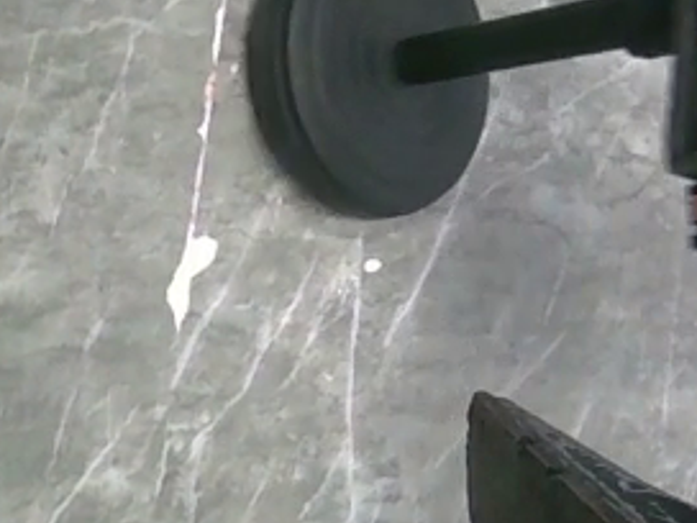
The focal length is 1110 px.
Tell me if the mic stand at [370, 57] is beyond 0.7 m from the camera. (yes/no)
no

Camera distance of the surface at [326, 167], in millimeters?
394 mm

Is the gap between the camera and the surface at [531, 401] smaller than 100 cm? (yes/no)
yes

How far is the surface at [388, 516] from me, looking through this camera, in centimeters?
45 cm

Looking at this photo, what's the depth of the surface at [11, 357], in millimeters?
337 mm

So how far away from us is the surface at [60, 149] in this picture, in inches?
14 in

